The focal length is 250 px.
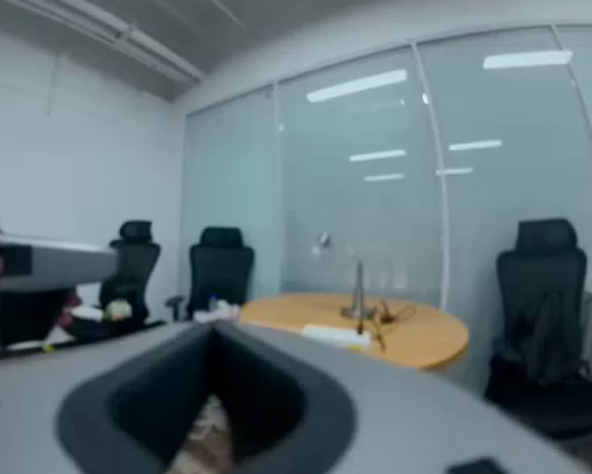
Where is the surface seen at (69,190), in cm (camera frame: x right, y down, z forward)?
(-176.9, -33.8, 138.6)

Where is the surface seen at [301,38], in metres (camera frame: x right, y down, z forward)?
(0.164, -1.678, 1.794)

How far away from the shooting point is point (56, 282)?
0.340 feet

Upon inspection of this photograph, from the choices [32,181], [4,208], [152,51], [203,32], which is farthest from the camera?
[203,32]

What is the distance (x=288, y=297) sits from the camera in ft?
4.989

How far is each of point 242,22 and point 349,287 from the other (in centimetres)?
270.9

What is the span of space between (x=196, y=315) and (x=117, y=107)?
209.2cm

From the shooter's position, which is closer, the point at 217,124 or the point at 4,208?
the point at 4,208

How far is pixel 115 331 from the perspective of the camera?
4.123 ft

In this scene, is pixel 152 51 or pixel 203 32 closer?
pixel 152 51

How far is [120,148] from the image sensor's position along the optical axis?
179.5cm

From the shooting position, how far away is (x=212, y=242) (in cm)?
189.9

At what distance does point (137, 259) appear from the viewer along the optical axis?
1.646 meters

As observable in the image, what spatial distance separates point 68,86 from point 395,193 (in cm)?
276.5

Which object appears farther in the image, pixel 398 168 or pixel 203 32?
pixel 203 32

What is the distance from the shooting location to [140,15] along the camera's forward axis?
66.57 inches

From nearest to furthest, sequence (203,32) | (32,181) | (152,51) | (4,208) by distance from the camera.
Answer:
1. (4,208)
2. (32,181)
3. (152,51)
4. (203,32)

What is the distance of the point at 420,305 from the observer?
145.0cm

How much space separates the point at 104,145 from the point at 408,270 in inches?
101.85

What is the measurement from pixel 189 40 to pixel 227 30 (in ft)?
2.106

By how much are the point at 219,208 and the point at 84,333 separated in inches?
57.75

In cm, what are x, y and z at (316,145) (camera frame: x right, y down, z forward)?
(17.3, -66.0, 179.1)

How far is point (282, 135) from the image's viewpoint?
188.8cm
